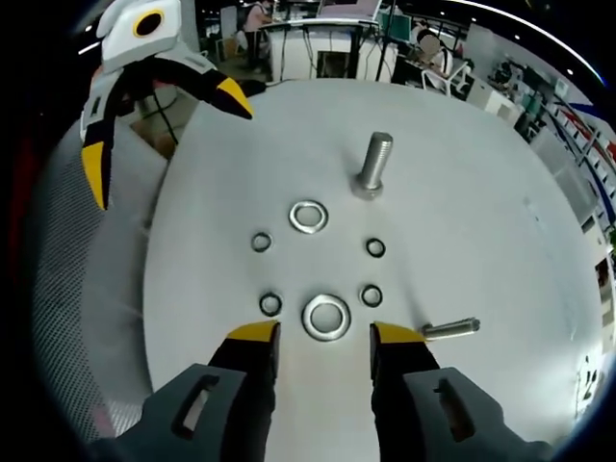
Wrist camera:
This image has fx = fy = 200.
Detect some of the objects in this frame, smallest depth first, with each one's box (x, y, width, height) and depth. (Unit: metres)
- silver metal bolt: [422, 318, 58, 23], 0.083 m
- silver metal washer: [301, 295, 50, 47], 0.146 m
- silver metal washer: [289, 200, 39, 35], 0.175 m
- silver metal bolt: [351, 132, 42, 68], 0.183 m
- white desk: [144, 79, 458, 383], 0.192 m

